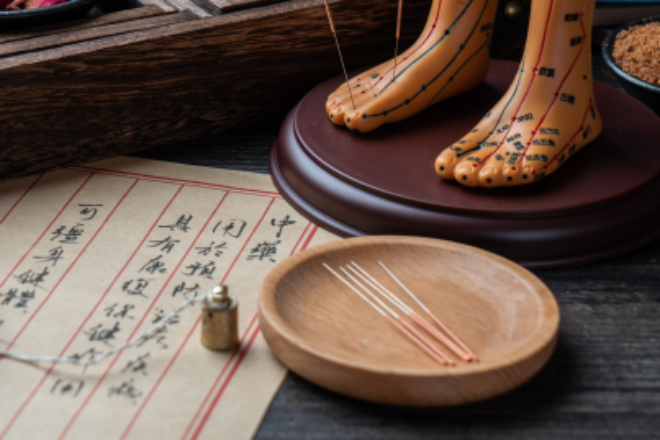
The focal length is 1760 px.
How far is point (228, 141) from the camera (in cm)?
73.5
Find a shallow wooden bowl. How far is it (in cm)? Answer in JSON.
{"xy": [390, 357], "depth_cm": 59.8}
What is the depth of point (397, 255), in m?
0.639
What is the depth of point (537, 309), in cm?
60.9
